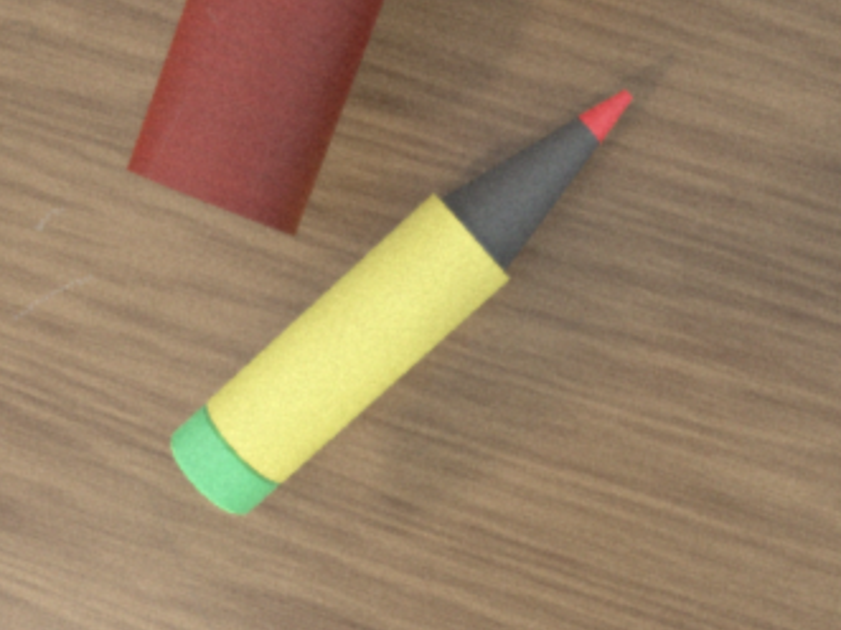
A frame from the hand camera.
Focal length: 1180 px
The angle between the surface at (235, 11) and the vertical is 80°.
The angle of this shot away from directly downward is 6°.
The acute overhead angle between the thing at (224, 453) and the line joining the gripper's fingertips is 42°.
